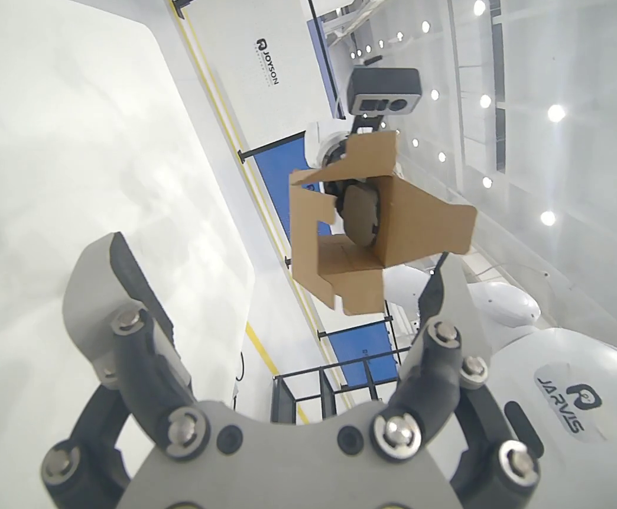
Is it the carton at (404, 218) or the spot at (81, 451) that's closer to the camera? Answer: The spot at (81, 451) is closer to the camera.
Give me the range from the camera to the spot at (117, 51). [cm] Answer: 37 cm.
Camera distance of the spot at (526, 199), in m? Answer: Somewhere near 4.21 m.
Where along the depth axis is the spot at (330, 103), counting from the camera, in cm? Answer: Close to 271 cm.
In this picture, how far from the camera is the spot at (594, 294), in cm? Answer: About 369 cm.
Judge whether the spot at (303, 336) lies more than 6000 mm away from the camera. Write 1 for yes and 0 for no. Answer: 0
